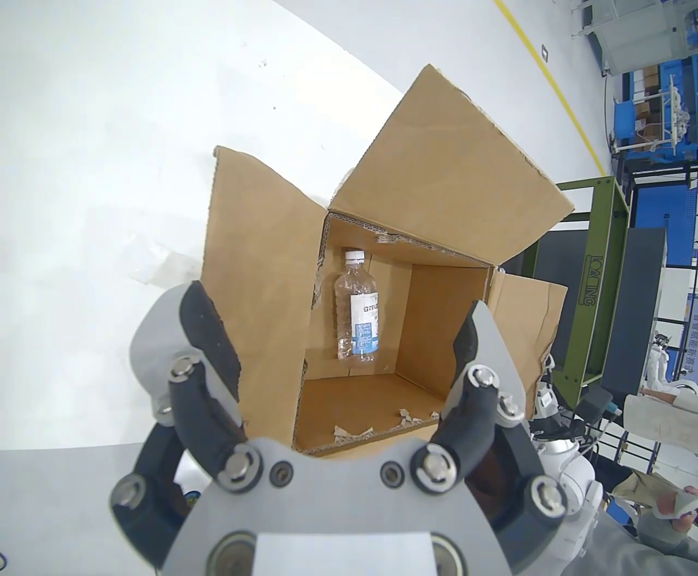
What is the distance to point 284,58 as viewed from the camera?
34.0cm

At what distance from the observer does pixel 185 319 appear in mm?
89

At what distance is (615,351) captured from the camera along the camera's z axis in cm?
99.3

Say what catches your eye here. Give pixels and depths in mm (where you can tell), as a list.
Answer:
- bottle [357,310]: 391 mm
- crumpled clear wrapper [158,261]

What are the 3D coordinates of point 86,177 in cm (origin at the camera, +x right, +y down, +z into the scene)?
(-26.1, -11.7, 24.9)

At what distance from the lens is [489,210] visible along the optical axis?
0.28 metres

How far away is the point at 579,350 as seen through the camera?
2.516 feet

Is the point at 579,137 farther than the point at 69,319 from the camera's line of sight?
Yes

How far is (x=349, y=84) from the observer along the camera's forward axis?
0.40 m

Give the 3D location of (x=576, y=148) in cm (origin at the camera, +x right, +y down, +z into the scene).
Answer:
(260.7, -156.6, 266.7)

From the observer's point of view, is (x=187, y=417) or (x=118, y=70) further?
(x=118, y=70)

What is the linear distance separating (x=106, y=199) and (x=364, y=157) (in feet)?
0.90

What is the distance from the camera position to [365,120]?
42.0 centimetres

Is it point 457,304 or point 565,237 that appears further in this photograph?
point 565,237

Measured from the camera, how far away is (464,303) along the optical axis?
1.379 feet

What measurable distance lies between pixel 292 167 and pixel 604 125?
519.0 centimetres

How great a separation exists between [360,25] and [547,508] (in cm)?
159.9

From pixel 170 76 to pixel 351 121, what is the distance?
25.1 centimetres
